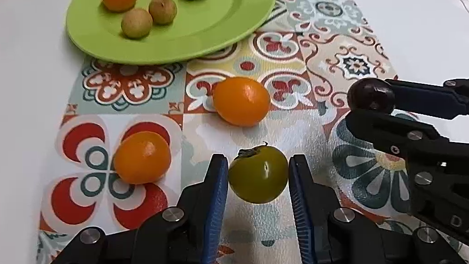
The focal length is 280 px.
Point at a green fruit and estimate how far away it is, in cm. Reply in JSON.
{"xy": [258, 174], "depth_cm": 12.3}
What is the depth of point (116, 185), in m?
0.154
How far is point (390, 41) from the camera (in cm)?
27.8
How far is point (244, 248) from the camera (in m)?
0.140
